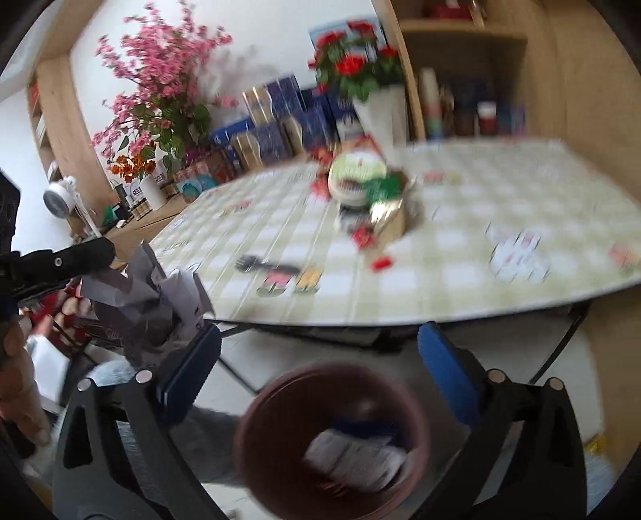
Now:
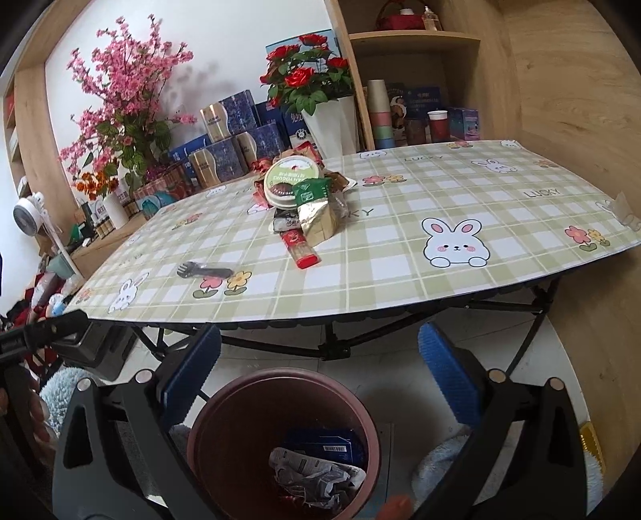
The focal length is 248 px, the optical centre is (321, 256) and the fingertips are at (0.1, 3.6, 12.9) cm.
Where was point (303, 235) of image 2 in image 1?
[374, 235]
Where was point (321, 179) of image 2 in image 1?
[390, 180]
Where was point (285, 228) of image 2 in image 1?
[355, 227]
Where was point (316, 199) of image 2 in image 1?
[389, 201]
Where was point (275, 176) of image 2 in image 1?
[340, 172]
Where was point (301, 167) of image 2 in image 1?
[367, 165]
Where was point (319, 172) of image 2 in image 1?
[386, 171]
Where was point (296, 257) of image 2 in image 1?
[370, 258]
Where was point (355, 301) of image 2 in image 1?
[432, 309]
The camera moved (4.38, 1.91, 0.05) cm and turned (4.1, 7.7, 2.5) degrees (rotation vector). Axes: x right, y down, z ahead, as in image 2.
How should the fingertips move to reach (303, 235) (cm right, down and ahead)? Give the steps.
Match in image 1: (374, 235)
Lens distortion: small
Corrected for the turn = (374, 235) rotated by (-4.1, -7.7, -2.5) degrees = (339, 252)
Shift in x = 339 − 303 = 36 px
Pixels from centre = 339 − 321 = 18 px
Depth = (focal length × move right − pixels from centre × move ahead) ÷ shift = (248 × 4.38 − 18 × 0.05) ÷ 36 = (1086.24 − 0.9) ÷ 36 = 1085.34 ÷ 36 = 30.1 cm
Right of the camera = (x − centre x) × depth ÷ focal length = (303 − 321) × 30.1 ÷ 248 = -2.2 cm
Down from the camera = (y − centre y) × depth ÷ focal length = (235 − 256) × 30.1 ÷ 248 = -2.5 cm
Offset = (right, down, depth) − fingertips = (-2.2, -2.5, 30.1) − (0.1, 3.6, 12.9) = (-2.3, -6.1, 17.2) cm
Between the fingers? no
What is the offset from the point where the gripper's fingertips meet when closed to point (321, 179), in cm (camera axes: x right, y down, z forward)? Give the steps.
Match in image 1: (390, 180)
Lens distortion: too large to triangulate
Depth by eye ≈ 30.9 cm
Right of the camera ≈ 0.1 cm
Down from the camera ≈ -9.9 cm
Offset = (right, down, depth) − fingertips = (0.1, -9.9, 30.9) − (0.1, 3.6, 12.9) = (0.0, -13.5, 18.0) cm
Between the fingers? no
